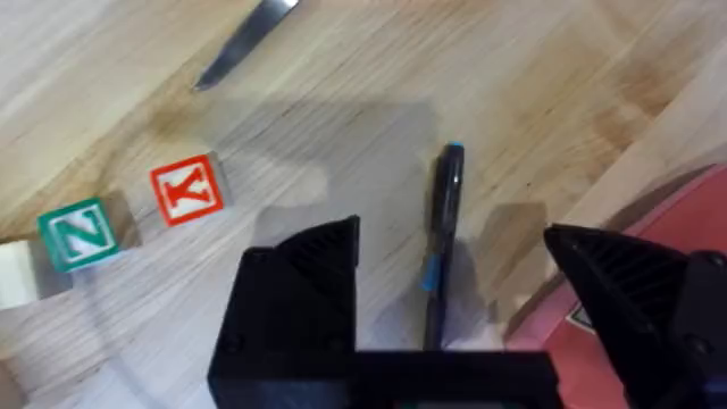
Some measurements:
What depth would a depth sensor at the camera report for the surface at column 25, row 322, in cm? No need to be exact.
22cm.
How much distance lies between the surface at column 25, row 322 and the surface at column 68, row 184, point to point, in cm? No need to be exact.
8cm.
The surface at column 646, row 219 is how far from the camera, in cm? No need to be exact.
27cm.
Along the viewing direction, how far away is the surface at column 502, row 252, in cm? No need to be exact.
26cm.
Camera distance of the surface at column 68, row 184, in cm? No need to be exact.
23cm.
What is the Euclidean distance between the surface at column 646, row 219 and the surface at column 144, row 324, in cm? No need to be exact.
31cm.
